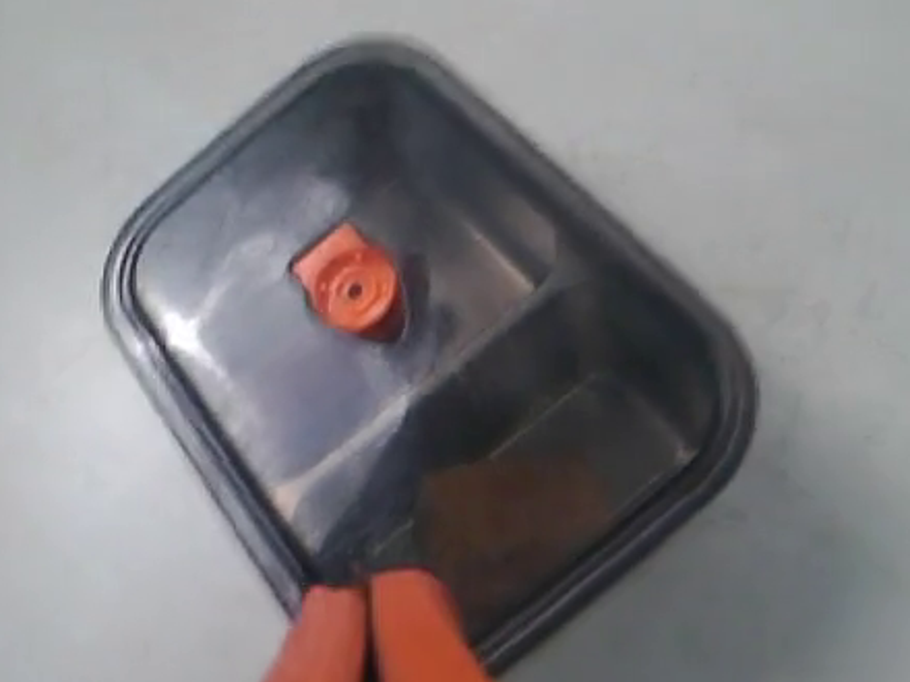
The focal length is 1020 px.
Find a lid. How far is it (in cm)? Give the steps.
Location: (412, 356)
Edges: (232, 517), (595, 203)
Apparent size = sqrt((595 - 232)^2 + (517 - 203)^2) = 480 px
Real size ≈ 15.6 cm
Depth = focal length * real size / apparent size = 1020 * 15.6 / 480 = 33.1 cm
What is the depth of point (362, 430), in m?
0.35
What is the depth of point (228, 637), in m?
0.39
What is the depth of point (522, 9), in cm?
46.7
